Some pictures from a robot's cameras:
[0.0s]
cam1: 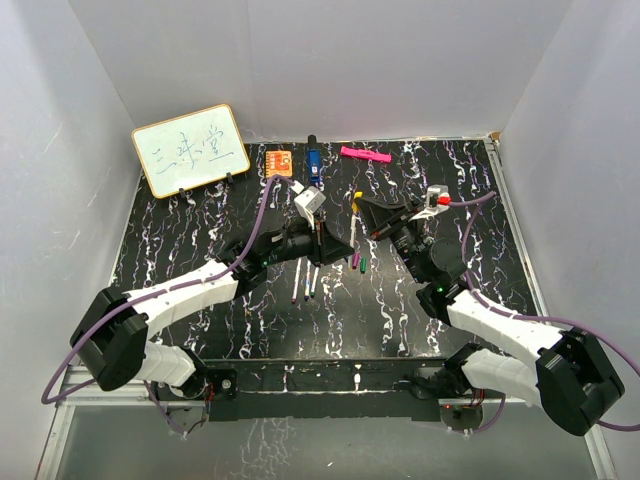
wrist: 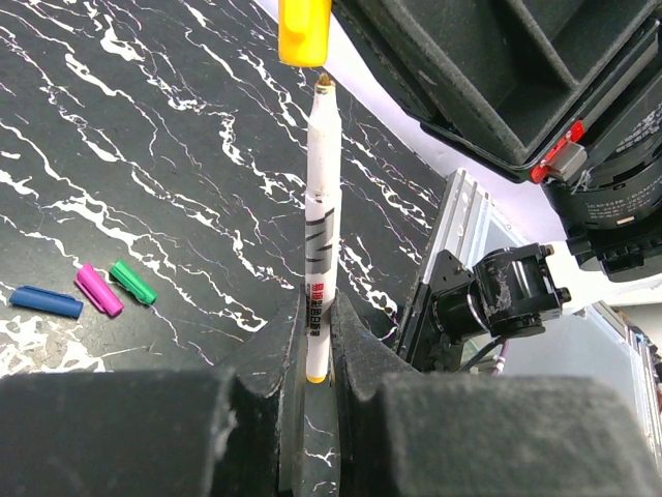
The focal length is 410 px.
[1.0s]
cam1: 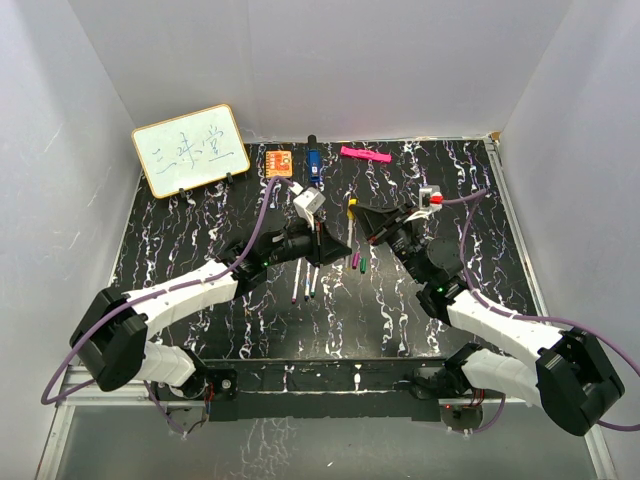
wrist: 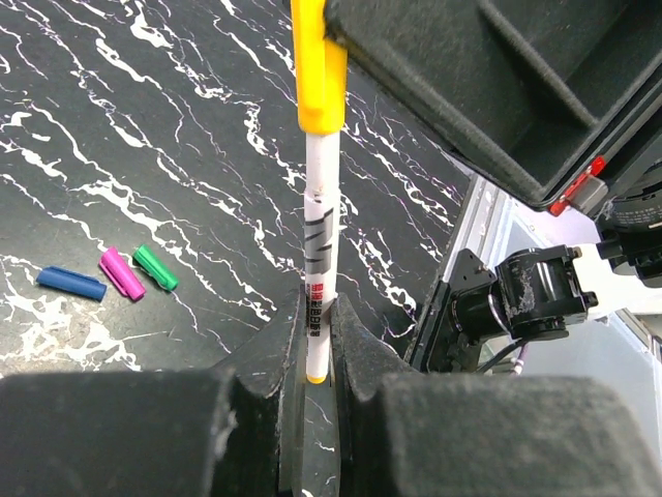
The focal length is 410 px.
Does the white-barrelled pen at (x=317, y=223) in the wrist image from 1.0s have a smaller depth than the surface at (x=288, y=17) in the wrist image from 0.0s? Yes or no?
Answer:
no
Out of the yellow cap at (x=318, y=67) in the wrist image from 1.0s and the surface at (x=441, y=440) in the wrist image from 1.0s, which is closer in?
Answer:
the surface at (x=441, y=440) in the wrist image from 1.0s
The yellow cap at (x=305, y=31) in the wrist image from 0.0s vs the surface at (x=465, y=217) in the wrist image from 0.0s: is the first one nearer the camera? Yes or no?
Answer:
yes
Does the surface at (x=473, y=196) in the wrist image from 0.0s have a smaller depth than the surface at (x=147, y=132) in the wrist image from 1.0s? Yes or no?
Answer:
no
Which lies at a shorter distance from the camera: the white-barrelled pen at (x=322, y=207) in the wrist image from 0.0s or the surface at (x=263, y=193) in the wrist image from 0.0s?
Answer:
the white-barrelled pen at (x=322, y=207) in the wrist image from 0.0s
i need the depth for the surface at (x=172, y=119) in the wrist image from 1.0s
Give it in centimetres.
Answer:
approx. 38.0 cm
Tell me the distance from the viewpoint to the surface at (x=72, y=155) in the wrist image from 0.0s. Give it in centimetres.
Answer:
approx. 33.2 cm
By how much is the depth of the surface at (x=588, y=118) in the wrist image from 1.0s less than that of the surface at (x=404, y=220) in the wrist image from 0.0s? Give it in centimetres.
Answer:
44.1 cm
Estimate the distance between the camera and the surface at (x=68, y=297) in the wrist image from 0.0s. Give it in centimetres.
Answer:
approx. 28.1 cm
